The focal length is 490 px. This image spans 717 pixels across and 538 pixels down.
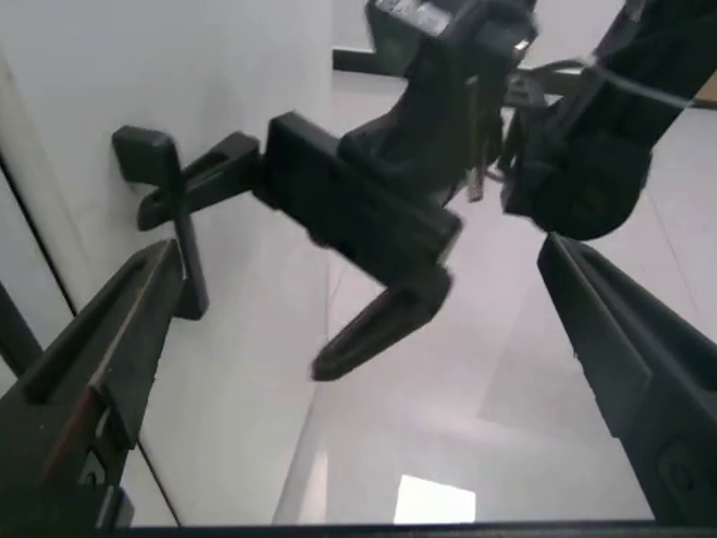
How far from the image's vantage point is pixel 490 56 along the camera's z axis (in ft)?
0.634

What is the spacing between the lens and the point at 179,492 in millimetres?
352

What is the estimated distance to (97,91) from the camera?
187 mm

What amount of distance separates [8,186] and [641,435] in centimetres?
20.0

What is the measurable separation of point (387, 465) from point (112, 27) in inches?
27.83

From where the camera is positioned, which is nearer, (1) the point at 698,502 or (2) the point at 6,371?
(1) the point at 698,502

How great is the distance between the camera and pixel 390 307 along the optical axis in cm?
22.2

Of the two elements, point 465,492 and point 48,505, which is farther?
point 465,492

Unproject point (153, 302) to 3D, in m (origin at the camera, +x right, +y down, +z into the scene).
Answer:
(-0.044, 0.007, 0.102)

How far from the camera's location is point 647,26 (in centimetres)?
24.1

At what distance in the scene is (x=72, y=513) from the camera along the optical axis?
0.189 feet

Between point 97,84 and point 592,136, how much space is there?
0.244 meters

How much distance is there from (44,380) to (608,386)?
0.336 ft

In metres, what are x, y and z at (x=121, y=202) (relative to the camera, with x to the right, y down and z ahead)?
(-0.108, -0.030, 0.215)

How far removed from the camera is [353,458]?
0.756 meters

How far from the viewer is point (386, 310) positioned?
0.731 feet

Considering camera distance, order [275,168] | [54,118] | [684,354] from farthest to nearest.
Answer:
[275,168], [54,118], [684,354]

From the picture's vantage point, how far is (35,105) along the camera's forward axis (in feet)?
0.523

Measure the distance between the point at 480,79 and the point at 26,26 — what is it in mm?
164

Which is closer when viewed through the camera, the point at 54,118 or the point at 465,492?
the point at 54,118

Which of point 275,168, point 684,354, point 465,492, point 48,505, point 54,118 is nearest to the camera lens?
point 48,505

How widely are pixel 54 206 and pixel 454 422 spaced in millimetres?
747

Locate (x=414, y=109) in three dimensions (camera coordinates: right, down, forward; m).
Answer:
(0.023, -0.067, 0.209)
